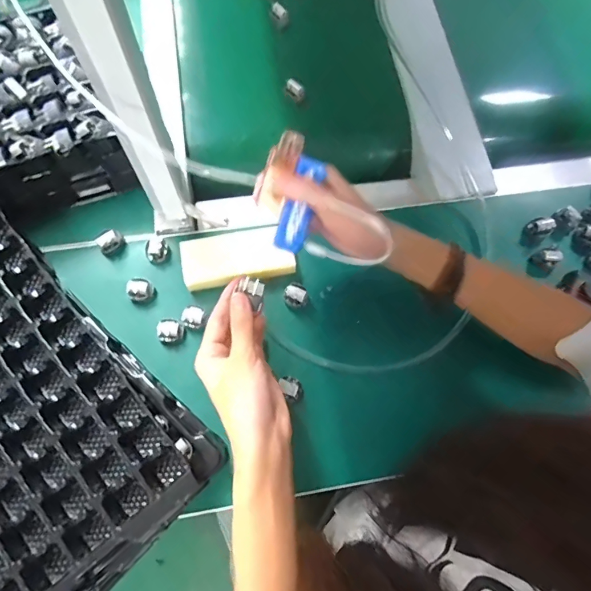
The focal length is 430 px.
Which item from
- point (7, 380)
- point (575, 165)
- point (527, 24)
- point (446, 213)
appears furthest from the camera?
point (527, 24)

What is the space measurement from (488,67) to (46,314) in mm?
795

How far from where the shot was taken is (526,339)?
40.2 cm

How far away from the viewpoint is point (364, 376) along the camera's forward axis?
44.9 cm

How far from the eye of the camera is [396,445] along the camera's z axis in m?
0.43

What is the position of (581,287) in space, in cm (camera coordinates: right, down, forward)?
(32.1, -0.9, 47.8)

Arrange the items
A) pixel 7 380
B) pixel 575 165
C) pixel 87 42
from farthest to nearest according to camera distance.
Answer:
1. pixel 575 165
2. pixel 7 380
3. pixel 87 42

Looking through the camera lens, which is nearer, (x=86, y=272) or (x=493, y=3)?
(x=86, y=272)

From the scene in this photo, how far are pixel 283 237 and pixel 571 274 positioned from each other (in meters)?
0.35

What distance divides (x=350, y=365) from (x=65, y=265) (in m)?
0.33

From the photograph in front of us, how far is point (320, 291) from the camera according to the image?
486 millimetres

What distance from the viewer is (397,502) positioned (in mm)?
417

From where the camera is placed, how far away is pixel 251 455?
30.7 cm

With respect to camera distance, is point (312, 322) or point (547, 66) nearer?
point (312, 322)

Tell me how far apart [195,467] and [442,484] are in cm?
23.8

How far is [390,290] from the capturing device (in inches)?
18.84

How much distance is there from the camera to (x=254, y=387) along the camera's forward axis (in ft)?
1.06

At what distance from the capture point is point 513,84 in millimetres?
743

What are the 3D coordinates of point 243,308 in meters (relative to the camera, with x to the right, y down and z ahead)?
(-0.042, 0.011, 0.346)

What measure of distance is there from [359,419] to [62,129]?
0.42 m

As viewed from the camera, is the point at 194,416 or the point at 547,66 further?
the point at 547,66

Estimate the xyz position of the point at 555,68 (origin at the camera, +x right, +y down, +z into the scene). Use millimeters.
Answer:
(413, -361, 677)

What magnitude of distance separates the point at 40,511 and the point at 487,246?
528mm
